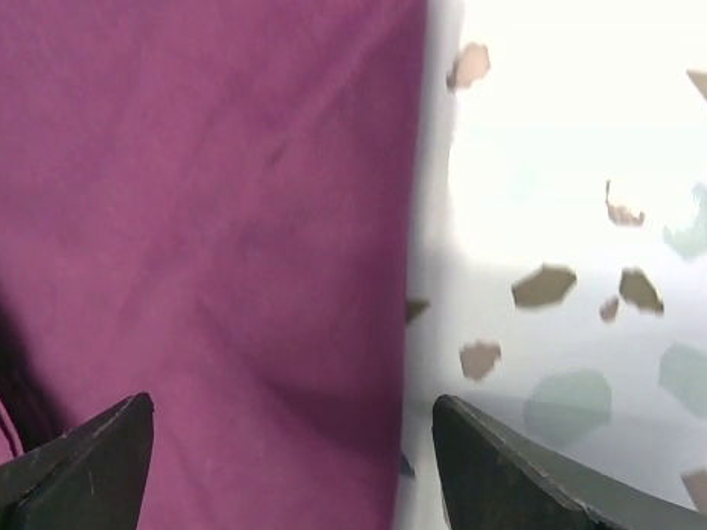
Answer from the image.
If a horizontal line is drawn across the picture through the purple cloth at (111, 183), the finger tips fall below it.
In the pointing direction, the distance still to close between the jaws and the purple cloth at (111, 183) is 87 millimetres.
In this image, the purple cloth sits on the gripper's left.
